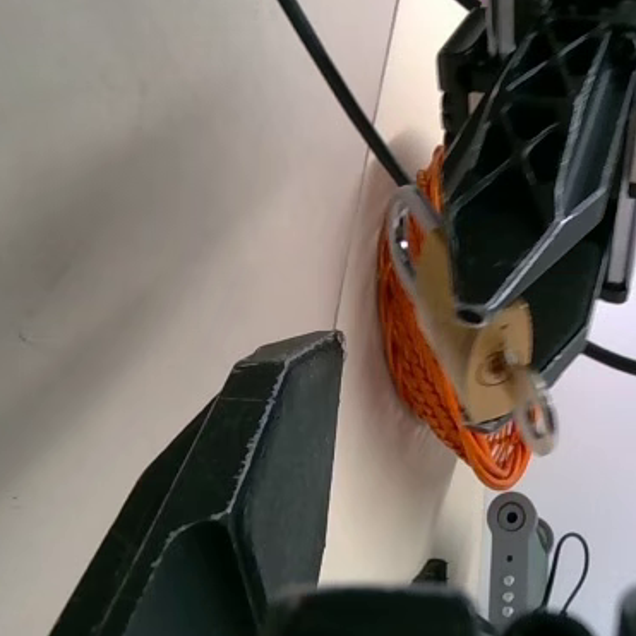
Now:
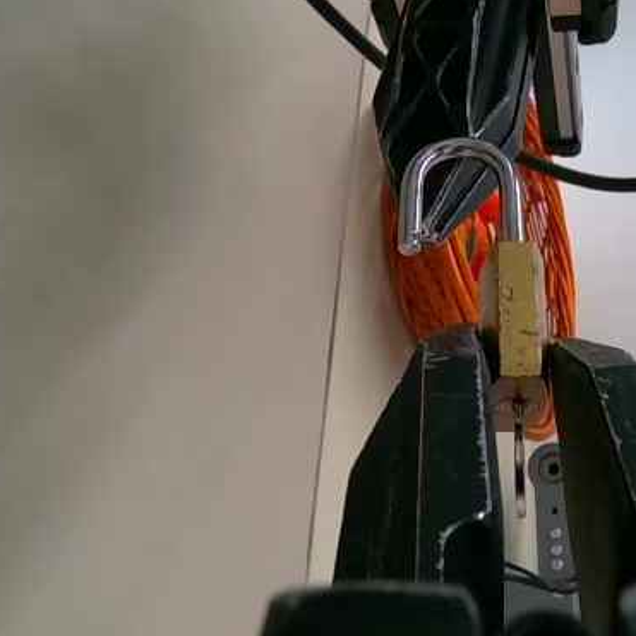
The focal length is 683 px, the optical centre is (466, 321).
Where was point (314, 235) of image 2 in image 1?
[336, 283]
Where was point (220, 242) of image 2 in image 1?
[262, 294]
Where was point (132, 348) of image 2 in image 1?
[187, 399]
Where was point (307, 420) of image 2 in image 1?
hidden
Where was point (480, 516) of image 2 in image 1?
on the gripper
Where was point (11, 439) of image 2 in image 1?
[88, 490]
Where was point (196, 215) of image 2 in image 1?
[246, 268]
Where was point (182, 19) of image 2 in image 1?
[249, 78]
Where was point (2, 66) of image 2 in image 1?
[109, 131]
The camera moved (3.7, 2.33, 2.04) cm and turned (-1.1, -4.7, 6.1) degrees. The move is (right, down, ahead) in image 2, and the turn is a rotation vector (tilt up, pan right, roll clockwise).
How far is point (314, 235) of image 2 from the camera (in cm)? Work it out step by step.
In image 1: (336, 283)
Lens distortion: small
With the camera's turn undone = (336, 283) rotated by (1.1, 4.7, -6.1) degrees = (389, 281)
Disparity in x = 389 − 314 = 75 px
Pixels from centre = 389 − 466 = -77 px
Depth = (focal length × move right − pixels from centre × move ahead) ÷ disparity = (683 × 3.7 − (-77) × 2.04) ÷ 75 = (2527.1 − (-157.08)) ÷ 75 = 2684.18 ÷ 75 = 35.8 cm
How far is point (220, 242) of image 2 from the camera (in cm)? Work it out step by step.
In image 1: (262, 294)
Lens distortion: small
With the camera's turn undone = (262, 294) rotated by (1.1, 4.7, -6.1) degrees = (319, 300)
Disparity in x = 319 − 220 = 99 px
Pixels from centre = 319 − 466 = -147 px
Depth = (focal length × move right − pixels from centre × move ahead) ÷ disparity = (683 × 3.7 − (-147) × 2.04) ÷ 99 = (2527.1 − (-299.88)) ÷ 99 = 2826.98 ÷ 99 = 28.6 cm
